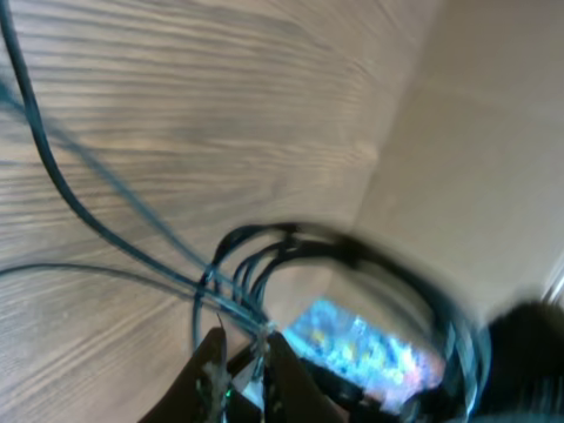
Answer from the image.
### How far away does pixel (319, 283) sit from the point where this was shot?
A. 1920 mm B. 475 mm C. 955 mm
C. 955 mm

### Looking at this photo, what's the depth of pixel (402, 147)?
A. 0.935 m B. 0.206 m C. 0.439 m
A. 0.935 m

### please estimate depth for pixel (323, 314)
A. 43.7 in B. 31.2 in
A. 43.7 in

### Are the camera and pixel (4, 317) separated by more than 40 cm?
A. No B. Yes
A. No

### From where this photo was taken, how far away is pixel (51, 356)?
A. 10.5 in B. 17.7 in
A. 10.5 in

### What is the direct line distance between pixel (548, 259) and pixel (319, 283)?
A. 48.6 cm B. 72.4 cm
A. 48.6 cm

